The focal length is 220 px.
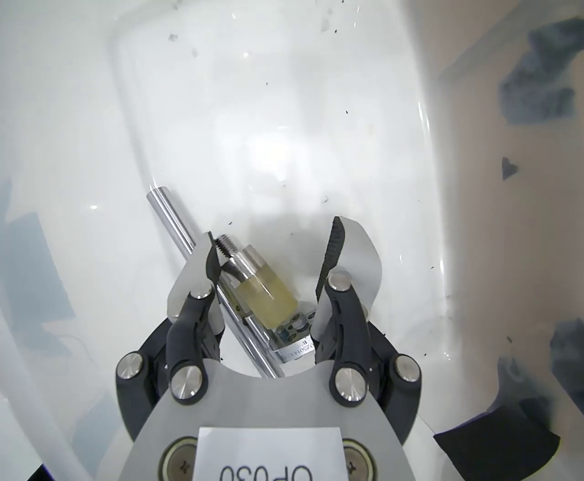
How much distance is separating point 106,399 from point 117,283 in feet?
0.415

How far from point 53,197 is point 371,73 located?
23.4 centimetres

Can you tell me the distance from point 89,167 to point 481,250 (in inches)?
9.92

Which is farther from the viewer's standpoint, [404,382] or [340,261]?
[340,261]

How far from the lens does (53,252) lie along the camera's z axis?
0.162 m

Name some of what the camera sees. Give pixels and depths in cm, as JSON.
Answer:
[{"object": "rod", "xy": [170, 215], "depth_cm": 14.1}]

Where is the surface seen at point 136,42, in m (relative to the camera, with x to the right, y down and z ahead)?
(-0.097, -0.124, 0.124)

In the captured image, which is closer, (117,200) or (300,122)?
(300,122)

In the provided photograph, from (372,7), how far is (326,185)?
0.099 m

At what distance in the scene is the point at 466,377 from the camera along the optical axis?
0.138 meters

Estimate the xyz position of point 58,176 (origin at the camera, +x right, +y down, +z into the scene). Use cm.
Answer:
(-17.0, -4.6, 14.8)

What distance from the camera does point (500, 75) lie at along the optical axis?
0.075 metres

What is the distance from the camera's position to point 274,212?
13.4cm

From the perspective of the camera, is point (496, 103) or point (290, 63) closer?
point (496, 103)

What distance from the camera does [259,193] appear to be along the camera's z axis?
0.438 ft

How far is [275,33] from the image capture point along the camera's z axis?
0.115m

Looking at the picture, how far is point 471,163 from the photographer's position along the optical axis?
4.16 inches

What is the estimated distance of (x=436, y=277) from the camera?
5.13 inches
